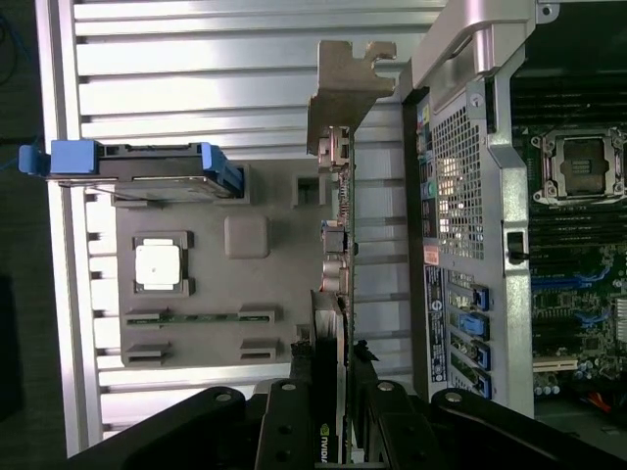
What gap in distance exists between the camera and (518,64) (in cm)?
24.8

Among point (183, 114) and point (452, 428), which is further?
point (183, 114)

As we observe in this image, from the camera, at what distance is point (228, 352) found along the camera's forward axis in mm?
392

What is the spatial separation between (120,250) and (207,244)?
0.09 metres

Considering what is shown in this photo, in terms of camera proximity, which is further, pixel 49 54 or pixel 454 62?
pixel 49 54

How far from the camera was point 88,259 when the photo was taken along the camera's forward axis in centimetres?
39.5

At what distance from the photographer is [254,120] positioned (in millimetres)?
397

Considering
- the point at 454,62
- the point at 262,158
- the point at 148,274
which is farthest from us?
the point at 262,158

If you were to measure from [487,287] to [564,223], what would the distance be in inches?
7.61

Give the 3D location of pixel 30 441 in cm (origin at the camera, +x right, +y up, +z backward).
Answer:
(-92.7, -66.4, -125.5)

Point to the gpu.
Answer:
(336,283)

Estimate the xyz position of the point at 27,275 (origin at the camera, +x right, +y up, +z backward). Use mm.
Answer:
(-932, -118, -1248)

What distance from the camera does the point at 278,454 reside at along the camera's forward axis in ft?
0.25

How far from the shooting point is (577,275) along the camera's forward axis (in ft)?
1.27

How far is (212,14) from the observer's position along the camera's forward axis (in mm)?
393

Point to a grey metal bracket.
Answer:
(338, 92)

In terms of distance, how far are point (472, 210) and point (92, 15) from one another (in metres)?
0.42

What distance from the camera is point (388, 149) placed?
0.40m

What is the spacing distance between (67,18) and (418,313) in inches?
18.47
